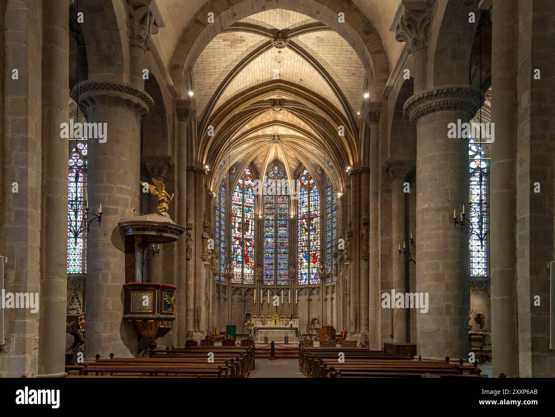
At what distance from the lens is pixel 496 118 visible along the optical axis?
438 inches

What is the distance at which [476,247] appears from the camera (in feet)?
122

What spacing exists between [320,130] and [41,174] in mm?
28397

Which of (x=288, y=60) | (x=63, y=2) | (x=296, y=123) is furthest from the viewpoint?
(x=296, y=123)

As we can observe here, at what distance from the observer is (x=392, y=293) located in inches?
867

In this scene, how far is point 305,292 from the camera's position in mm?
49565

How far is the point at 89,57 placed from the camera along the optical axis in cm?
1624

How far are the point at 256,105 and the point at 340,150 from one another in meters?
5.43

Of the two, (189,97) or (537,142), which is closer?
(537,142)

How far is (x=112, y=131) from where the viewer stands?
16.0m

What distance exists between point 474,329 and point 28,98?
30.3 meters

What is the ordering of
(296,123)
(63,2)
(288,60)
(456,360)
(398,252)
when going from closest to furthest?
1. (63,2)
2. (456,360)
3. (398,252)
4. (288,60)
5. (296,123)

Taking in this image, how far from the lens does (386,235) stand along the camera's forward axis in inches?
915

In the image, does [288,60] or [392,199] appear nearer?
[392,199]

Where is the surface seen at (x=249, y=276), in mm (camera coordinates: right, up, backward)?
(-2061, -5030, -50060)

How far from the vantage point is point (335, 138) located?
36879mm

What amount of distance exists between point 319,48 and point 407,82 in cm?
994

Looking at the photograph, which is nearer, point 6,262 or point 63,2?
point 6,262

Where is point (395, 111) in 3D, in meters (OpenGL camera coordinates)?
(3.86, 3.17, -21.96)

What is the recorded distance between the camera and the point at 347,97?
3146cm

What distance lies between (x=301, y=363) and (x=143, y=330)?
21.4 feet

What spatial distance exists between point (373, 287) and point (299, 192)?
2670cm

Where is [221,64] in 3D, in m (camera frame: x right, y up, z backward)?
(-2.53, 6.53, -30.42)
